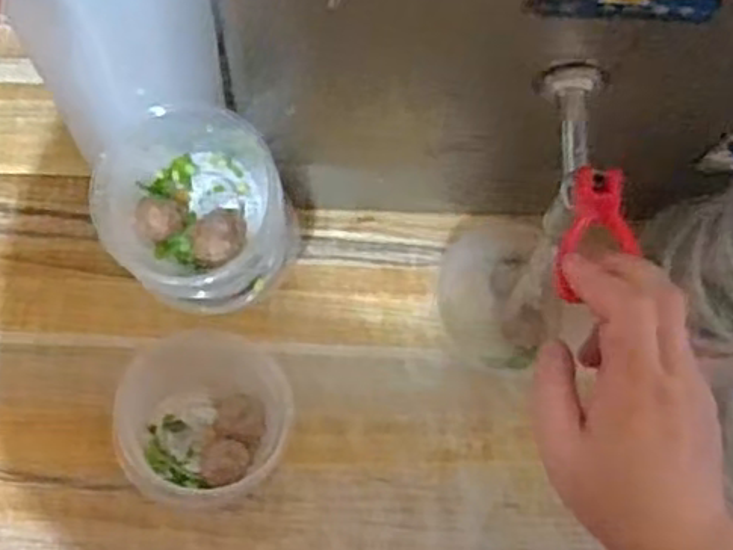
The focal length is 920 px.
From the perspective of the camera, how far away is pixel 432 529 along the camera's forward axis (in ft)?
2.089

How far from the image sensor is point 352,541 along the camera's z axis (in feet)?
2.054

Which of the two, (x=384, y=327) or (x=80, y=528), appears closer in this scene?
(x=80, y=528)

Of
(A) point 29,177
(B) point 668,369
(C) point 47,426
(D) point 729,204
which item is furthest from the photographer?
(A) point 29,177

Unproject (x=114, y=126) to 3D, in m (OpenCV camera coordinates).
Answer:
(-0.156, -0.092, 0.560)

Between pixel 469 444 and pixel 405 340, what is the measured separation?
0.088 meters

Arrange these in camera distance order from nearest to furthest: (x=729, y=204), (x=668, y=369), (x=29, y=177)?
(x=668, y=369) → (x=729, y=204) → (x=29, y=177)

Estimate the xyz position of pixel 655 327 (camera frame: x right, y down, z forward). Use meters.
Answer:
(0.122, 0.022, 0.393)

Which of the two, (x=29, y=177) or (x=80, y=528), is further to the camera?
(x=29, y=177)

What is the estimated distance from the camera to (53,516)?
62.1 centimetres

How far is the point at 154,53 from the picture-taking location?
542 mm

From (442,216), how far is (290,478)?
233mm

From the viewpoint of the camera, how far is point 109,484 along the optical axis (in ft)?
2.056

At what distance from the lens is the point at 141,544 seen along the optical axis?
2.019 feet

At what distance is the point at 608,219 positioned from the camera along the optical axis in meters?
0.428

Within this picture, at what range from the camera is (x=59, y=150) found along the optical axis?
2.336 ft

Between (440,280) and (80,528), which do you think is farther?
(440,280)

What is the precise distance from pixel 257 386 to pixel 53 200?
232 millimetres

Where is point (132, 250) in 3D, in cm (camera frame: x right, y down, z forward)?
(-14.6, -1.6, 56.7)

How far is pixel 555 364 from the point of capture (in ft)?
1.443

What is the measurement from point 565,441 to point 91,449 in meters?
0.355

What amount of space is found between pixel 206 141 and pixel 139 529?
0.266 m

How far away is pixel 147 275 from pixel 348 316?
169 mm
